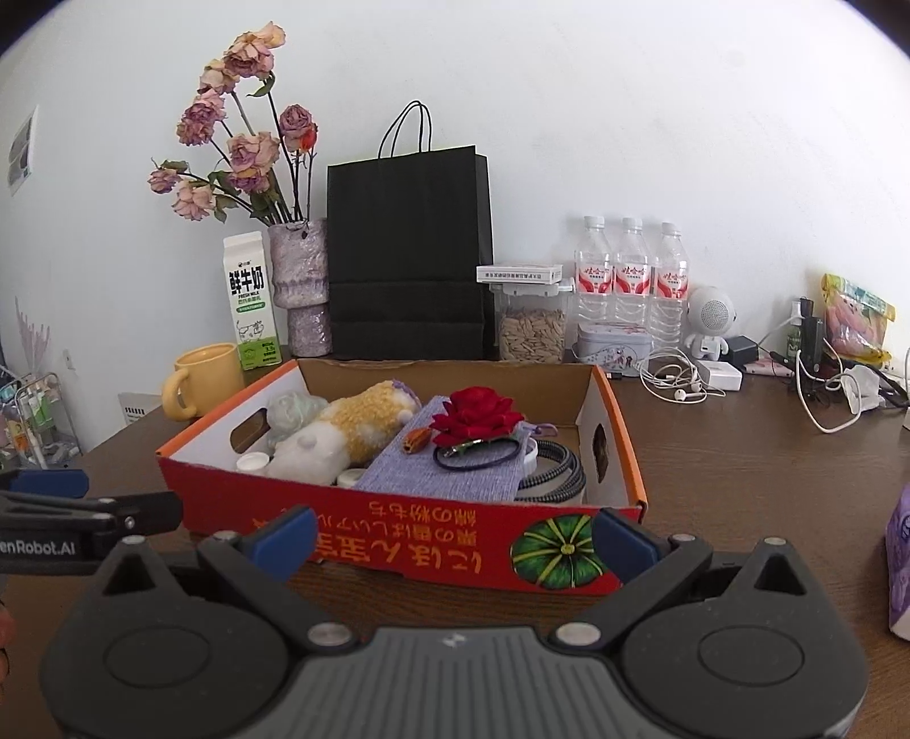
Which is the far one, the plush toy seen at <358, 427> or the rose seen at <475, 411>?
I'd go with the plush toy.
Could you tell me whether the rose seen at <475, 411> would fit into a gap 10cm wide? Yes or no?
yes
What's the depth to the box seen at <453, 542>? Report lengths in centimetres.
Close to 22.4cm.
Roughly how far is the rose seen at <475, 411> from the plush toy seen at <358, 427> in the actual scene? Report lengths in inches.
Straight line: 4.4in.
